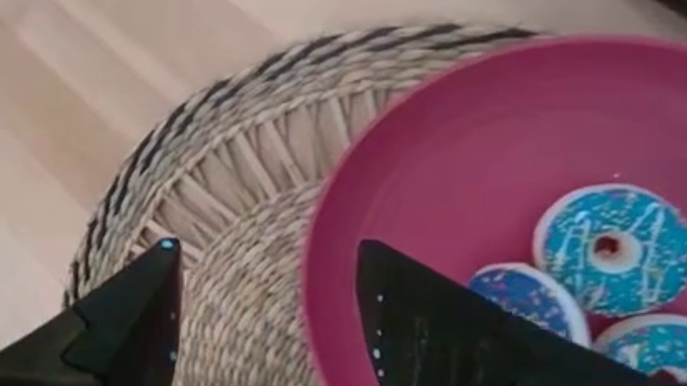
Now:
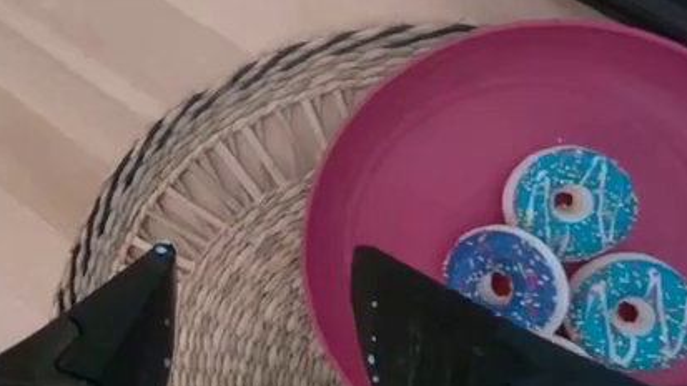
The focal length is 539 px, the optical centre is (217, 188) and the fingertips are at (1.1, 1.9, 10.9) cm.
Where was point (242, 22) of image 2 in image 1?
[277, 6]
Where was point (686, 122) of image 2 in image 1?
out of view
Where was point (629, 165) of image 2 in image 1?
out of view
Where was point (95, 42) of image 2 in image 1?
[129, 18]
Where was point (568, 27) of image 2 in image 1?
[634, 46]
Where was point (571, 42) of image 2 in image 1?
[635, 64]
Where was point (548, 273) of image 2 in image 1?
[565, 329]
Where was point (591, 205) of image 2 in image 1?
[637, 257]
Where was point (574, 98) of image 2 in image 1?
[635, 131]
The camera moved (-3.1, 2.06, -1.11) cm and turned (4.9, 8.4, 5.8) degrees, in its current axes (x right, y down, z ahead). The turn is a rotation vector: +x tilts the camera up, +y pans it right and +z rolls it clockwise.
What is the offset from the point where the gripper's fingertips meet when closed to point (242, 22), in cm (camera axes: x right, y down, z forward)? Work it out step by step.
Match in image 1: (277, 6)
Lens distortion: small
Without the rotation = (277, 6) rotated by (-4.9, -8.4, -5.8) degrees = (181, 55)
Disparity in x = 181 - 242 = -61 px
Pixels from centre = 181 - 217 = -36 px
Depth = (focal length * move right - pixels from centre * move ahead) / disparity = (539 * (-3.1) - (-36) * (-1.11)) / (-61) = (-1670.9 - 39.96) / (-61) = -1710.86 / (-61) = 28.0 cm
Right of the camera = (x - centre x) * depth / focal length = (242 - 217) * 28.0 / 539 = 1.3 cm
Down from the camera = (y - centre y) * depth / focal length = (22 - 188) * 28.0 / 539 = -8.6 cm
Offset = (right, down, depth) - fingertips = (1.3, -8.6, 28.0) - (1.1, 1.9, 10.9) = (0.2, -10.5, 17.1) cm
Is that point where the fingertips would close? no
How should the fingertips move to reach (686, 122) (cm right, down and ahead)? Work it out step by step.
Match in image 1: out of view, so can't triangulate
Depth: about 21.5 cm
Right of the camera: about 19.0 cm
Down from the camera: about -2.7 cm
Offset = (right, down, depth) - fingertips = (19.0, -2.7, 21.5) - (1.1, 1.9, 10.9) = (17.9, -4.6, 10.6) cm
Is that point where the fingertips would close? no
